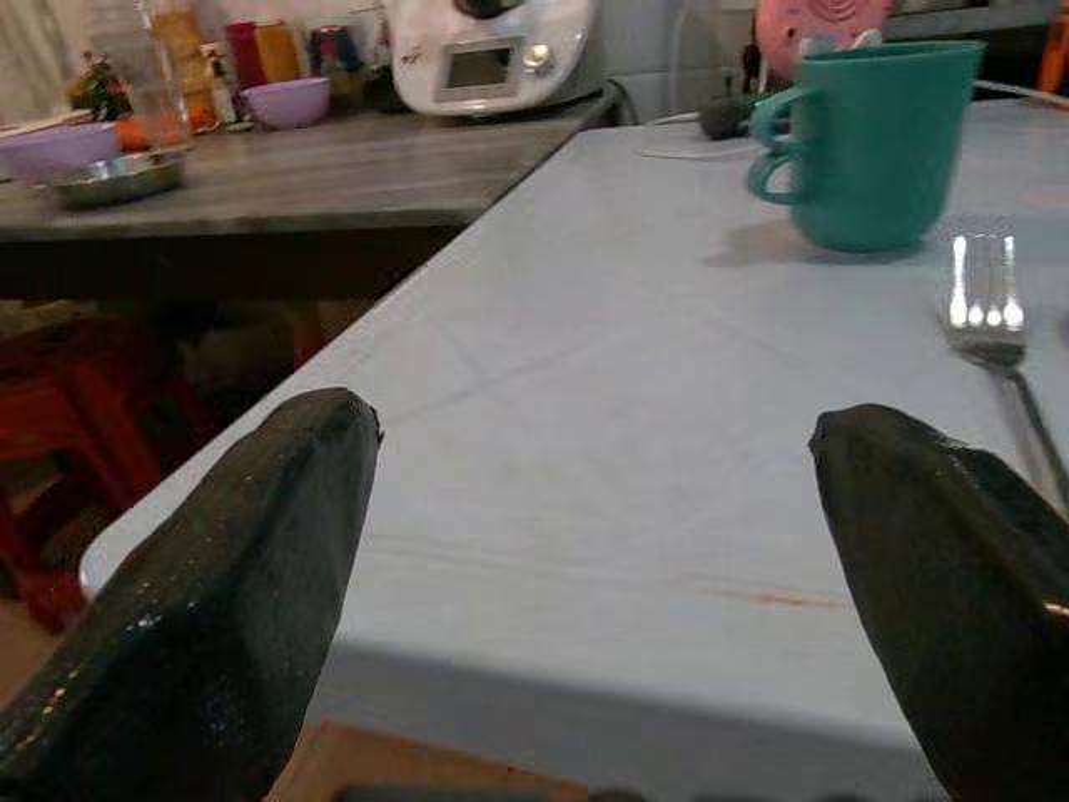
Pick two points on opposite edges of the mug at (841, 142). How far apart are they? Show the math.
True span ≈ 8.9 cm
Edge pixels: (754, 137), (959, 149)
Span in pixels = √((959 − 754)² + (149 − 137)²) = 205 px
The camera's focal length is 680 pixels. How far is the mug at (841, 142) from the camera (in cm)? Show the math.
Distance from the camera = focal length × true span / span in pixels = 680 × 8.9 / 205 = 29.5 cm
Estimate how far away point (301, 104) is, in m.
1.067
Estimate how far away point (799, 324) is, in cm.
27.5
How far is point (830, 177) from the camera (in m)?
0.317
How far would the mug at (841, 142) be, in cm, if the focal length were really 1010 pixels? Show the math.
Distance from the camera = focal length × true span / span in pixels = 1010 × 8.9 / 205 = 43.8 cm
